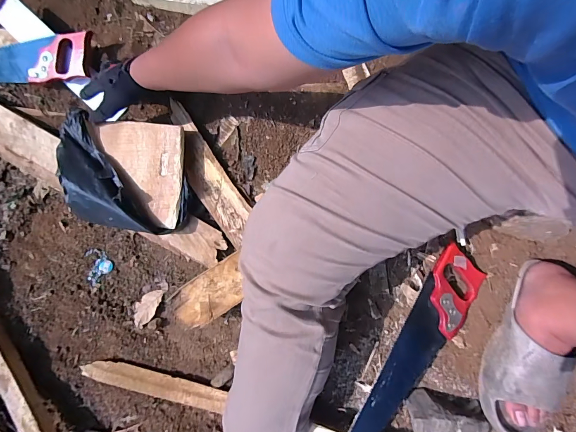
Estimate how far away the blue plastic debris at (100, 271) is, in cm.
60.5
